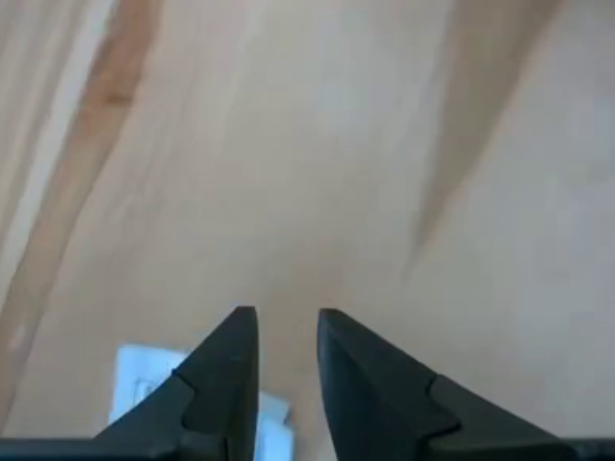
How far does the camera sit from pixel (183,329)? I need it in cm. Format: JSON
Answer:
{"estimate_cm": 13.9}
How far is pixel (230,123) to pixel (96,353)? I need it in cm. Format: JSON
Answer:
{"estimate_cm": 7.6}
Estimate the real-world distance between pixel (183,329) and pixel (329,257). I need it in cm. Format: JSON
Answer:
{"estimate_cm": 4.5}
How far is pixel (65,293) from pixel (593,143)? I need it in cm. Format: JSON
Answer:
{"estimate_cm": 15.1}
Could you estimate how far pixel (329,257) is from the camera? I need it in cm. Format: JSON
Answer:
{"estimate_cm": 14.2}
